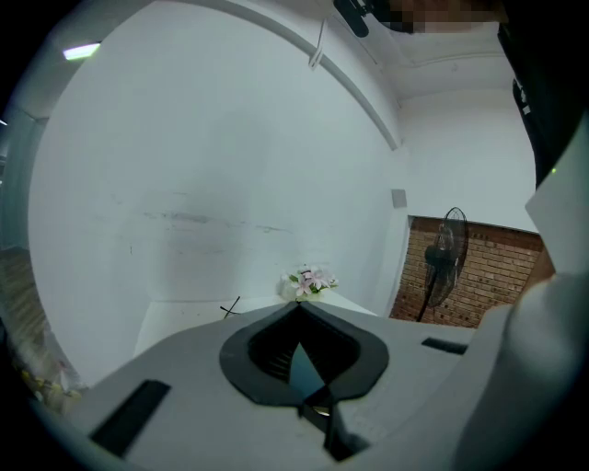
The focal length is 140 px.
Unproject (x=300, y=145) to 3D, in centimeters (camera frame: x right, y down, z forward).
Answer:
(2.1, -39.4, 55.8)

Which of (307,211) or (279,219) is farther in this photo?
(307,211)

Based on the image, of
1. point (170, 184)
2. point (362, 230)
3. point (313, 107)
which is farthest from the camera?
point (362, 230)

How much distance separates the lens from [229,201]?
0.434 meters

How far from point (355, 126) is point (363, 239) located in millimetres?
834

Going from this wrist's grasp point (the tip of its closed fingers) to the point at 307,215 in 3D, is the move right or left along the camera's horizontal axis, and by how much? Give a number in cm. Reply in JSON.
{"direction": "right", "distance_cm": 4.8}

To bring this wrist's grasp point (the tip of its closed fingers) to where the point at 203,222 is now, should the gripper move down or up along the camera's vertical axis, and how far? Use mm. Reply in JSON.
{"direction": "up", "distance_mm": 91}

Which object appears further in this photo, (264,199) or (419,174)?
(419,174)

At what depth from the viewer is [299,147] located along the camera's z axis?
55.8cm

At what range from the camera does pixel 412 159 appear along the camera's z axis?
1208 mm

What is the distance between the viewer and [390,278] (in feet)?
4.248

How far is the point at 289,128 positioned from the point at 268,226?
0.435m

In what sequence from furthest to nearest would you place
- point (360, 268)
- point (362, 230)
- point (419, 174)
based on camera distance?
point (419, 174)
point (360, 268)
point (362, 230)

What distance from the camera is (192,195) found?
0.363m

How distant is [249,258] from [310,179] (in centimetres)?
43.8

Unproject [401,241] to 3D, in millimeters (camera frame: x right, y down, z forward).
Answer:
(1121, 79, 1263)

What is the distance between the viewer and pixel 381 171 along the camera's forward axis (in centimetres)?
107.7

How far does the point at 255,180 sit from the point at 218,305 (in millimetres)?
470

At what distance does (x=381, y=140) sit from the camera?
1.051 m

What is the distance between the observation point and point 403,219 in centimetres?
127.2

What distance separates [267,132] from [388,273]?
64.25 inches

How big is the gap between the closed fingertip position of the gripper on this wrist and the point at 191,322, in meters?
0.422

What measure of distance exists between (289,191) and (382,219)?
3.451 feet

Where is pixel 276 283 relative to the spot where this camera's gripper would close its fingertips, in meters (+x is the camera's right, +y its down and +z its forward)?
(-0.093, 0.167, 0.480)

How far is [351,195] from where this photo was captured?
0.825 metres

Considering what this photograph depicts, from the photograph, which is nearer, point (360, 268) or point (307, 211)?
point (307, 211)

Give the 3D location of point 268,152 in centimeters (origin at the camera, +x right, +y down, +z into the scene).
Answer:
(-10.5, -31.3, 48.1)
